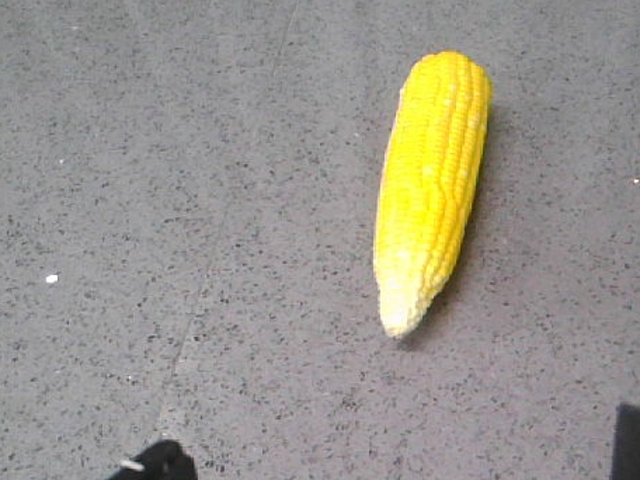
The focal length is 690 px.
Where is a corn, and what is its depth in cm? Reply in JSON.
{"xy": [432, 157], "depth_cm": 34.2}
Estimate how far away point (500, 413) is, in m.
0.305
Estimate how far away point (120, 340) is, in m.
0.334
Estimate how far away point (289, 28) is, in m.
0.497
